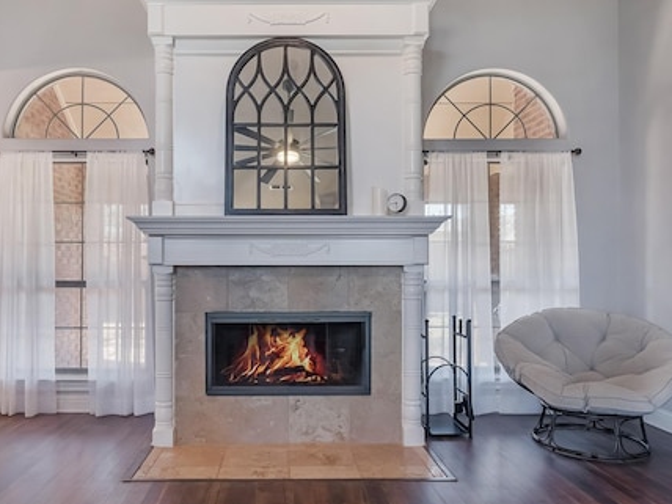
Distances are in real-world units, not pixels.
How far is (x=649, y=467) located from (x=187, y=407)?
9.55ft

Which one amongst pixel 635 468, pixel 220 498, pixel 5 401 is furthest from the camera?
pixel 5 401

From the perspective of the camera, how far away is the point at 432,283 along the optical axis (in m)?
4.78

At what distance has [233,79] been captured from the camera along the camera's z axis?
3.98 metres

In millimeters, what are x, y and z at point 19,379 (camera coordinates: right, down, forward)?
(-2504, 1007, 4558)

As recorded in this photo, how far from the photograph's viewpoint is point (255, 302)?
13.4 ft

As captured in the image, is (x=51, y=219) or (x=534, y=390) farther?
(x=51, y=219)

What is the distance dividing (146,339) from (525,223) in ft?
10.3

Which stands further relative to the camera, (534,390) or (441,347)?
(441,347)

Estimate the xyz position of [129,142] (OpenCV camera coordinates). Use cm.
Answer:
(-168, -89, 470)

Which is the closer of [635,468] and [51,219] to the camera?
[635,468]

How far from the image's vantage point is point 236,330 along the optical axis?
13.6 ft

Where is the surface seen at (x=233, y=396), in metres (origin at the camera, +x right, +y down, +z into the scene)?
(-0.71, 0.99, 4.04)

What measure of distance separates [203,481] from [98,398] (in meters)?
1.64

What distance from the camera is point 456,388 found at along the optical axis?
15.2 ft

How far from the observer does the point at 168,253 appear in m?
3.88

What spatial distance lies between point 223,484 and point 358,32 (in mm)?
2970

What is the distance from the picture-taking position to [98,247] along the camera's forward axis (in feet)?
15.1

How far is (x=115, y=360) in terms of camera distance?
4587mm

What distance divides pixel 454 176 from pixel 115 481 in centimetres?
325

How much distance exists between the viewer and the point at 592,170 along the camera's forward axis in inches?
196

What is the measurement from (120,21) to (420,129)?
262 cm

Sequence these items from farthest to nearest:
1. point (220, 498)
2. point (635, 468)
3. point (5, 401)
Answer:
point (5, 401) → point (635, 468) → point (220, 498)
